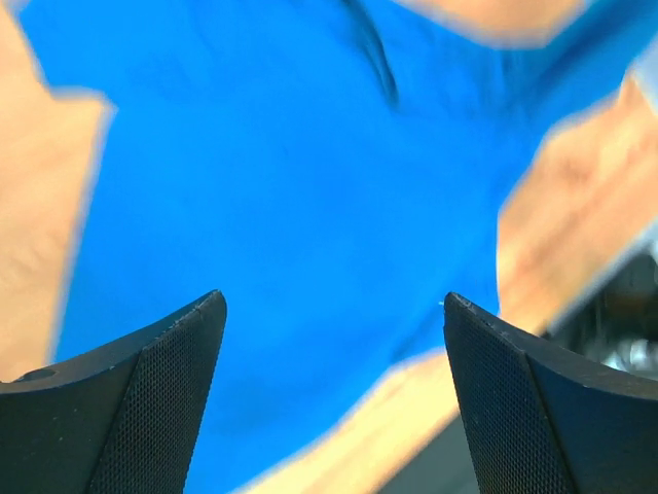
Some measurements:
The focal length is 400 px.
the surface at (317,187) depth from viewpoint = 40.8 centimetres
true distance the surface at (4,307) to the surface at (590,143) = 64.6 centimetres
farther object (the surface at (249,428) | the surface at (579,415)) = the surface at (249,428)
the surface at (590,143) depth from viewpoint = 49.3 centimetres
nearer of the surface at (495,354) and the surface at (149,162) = the surface at (495,354)
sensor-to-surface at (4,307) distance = 34.0 centimetres
